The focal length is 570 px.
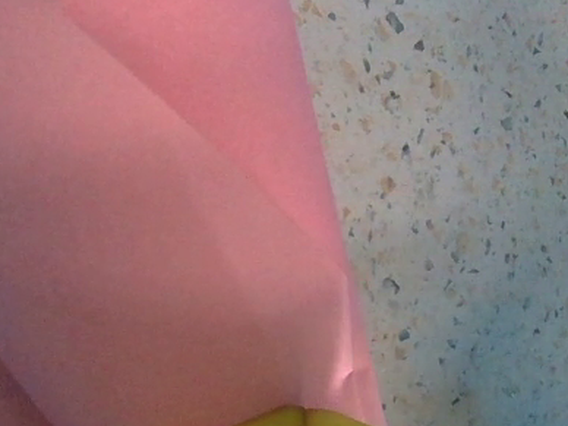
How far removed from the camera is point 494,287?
0.128m

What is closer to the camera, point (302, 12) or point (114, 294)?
point (114, 294)

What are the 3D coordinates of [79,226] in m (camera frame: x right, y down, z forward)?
(-0.024, 0.002, 0.068)

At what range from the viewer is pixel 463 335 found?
0.122 meters

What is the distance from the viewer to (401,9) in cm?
11.5

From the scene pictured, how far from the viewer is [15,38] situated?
2.59 inches

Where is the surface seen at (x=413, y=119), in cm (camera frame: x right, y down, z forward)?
(2.6, -1.9, 11.6)

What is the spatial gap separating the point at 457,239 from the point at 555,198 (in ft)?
0.134

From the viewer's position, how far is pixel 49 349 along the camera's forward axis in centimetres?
6.7

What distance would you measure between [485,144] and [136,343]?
9.2cm

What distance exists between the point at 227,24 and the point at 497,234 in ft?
0.259

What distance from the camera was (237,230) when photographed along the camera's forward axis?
8.1 cm

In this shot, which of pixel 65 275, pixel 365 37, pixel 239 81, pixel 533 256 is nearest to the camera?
pixel 65 275

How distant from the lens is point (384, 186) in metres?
0.110

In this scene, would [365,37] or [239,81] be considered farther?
[365,37]

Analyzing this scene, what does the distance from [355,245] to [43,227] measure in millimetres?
57

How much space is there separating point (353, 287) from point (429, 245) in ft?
0.074

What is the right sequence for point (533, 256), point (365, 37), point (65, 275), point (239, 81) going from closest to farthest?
point (65, 275) < point (239, 81) < point (365, 37) < point (533, 256)

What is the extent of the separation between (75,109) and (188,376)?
0.038 metres

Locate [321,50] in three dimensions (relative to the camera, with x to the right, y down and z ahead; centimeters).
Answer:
(0.7, -2.9, 10.3)

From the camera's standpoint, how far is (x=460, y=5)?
126 millimetres

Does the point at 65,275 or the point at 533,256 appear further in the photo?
the point at 533,256

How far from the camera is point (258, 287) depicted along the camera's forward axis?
0.272 feet
